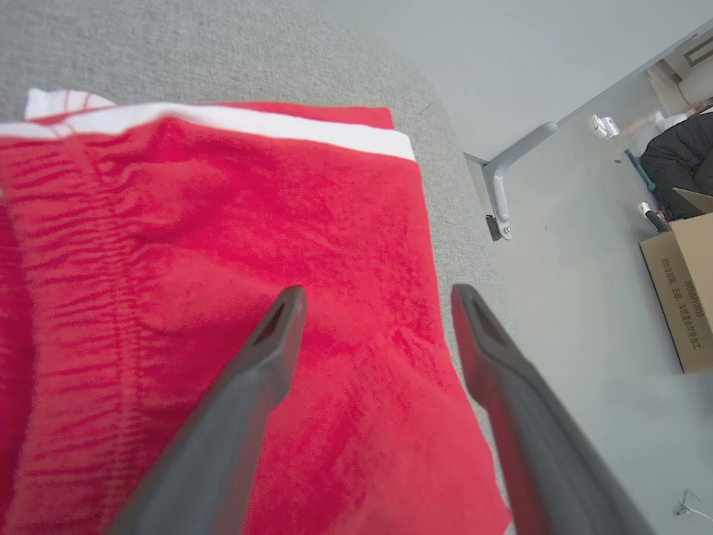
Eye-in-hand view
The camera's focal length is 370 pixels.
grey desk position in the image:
[185, 45]
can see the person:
no
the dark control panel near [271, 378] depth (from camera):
not in frame
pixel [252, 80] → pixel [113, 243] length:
5.2in
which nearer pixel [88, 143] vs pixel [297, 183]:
pixel [88, 143]
